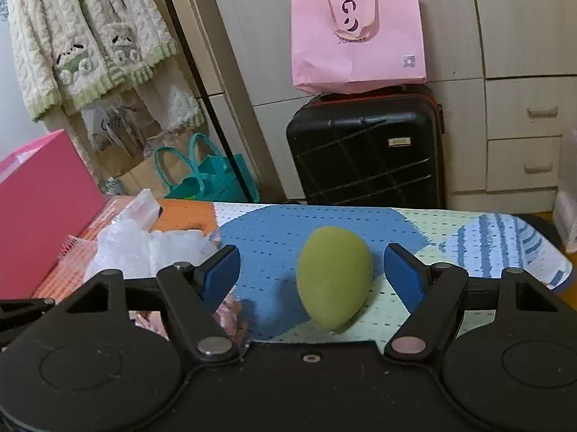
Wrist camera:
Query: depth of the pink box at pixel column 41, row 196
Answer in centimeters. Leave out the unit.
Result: 26.3
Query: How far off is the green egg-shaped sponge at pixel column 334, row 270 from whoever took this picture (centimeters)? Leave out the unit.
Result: 15.2
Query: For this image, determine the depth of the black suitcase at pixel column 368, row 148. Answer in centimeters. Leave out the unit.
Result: 71.7
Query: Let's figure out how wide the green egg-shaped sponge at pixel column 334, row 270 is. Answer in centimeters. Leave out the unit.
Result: 3.7
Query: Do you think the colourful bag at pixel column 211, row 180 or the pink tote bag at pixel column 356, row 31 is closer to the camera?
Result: pink tote bag
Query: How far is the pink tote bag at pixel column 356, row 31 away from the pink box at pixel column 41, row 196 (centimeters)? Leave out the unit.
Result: 67.1
